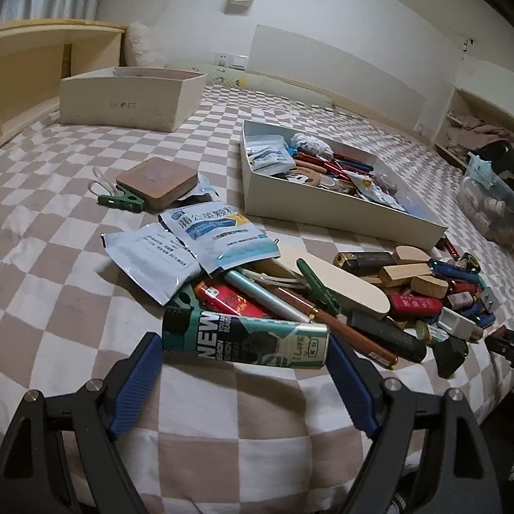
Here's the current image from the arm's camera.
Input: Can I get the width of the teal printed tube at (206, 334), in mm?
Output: About 21 millimeters.
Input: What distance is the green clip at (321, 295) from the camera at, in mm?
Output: About 171 millimeters.
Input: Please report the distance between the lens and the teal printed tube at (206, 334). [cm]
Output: About 11.0 centimeters.
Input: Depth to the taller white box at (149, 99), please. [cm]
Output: About 36.3 centimeters.
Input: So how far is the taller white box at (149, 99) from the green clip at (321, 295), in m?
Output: About 0.467 meters.
